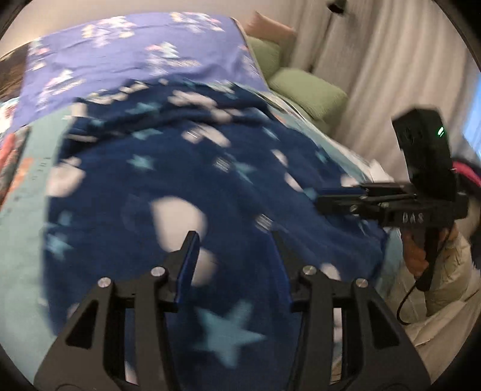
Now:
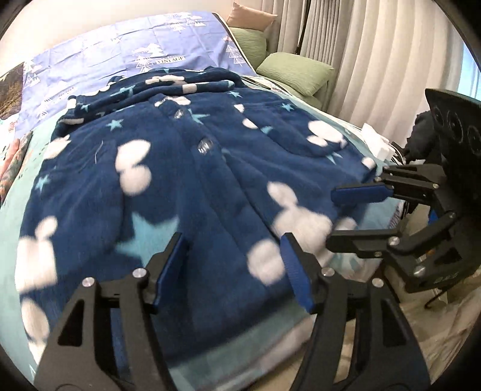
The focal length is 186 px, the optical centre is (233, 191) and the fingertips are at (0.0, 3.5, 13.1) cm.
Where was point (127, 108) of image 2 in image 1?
[149, 134]
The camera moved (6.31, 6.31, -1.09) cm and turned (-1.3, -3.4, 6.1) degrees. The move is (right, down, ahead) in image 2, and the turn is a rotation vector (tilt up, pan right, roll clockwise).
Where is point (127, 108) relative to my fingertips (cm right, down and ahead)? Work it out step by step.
Match in image 1: (149, 134)
Lens distortion: too large to triangulate
Estimated depth ≈ 23.7 cm
Right of the camera ≈ -16.7 cm
Down from the camera ≈ -13.2 cm
From the fingertips = (right, down, depth) - fingertips = (-16.7, -13.2, 23.7) - (0.0, 3.5, 13.1) = (-16.7, -16.7, 10.6) cm
Between the fingers? no
